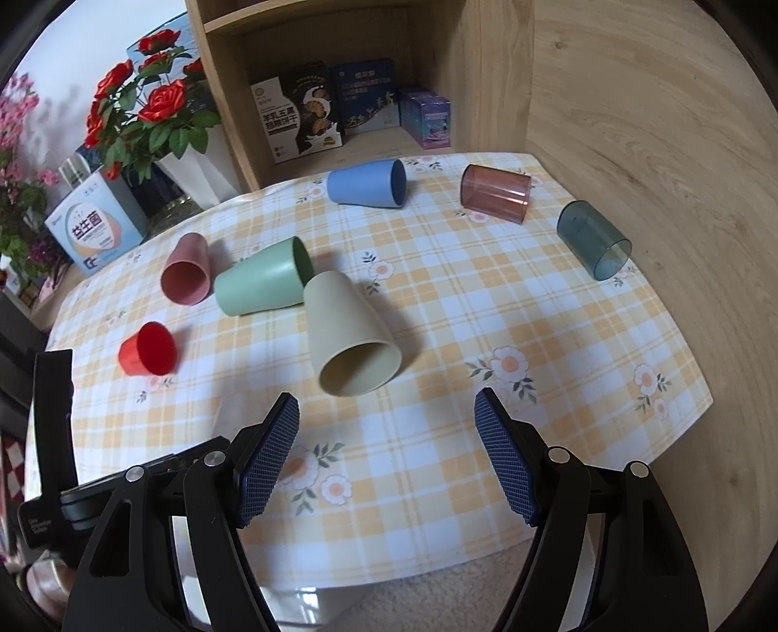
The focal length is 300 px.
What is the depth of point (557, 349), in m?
0.269
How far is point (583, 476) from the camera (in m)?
0.062
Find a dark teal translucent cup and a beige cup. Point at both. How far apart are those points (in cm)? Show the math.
Dark teal translucent cup: pixel (598, 244), depth ~ 28.0 cm
Beige cup: pixel (352, 334), depth ~ 22.0 cm
Offset across the image ~ 29.4 cm
Depth offset = 28.0 - 22.0 = 6.0 cm
Total distance = sqrt(offset across the image**2 + depth offset**2) = sqrt(29.4**2 + 6.0**2) = 30.0 cm
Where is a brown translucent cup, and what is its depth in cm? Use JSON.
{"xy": [492, 191], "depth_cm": 35.8}
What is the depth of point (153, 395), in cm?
28.2
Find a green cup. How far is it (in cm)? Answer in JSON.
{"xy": [271, 279], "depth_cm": 28.5}
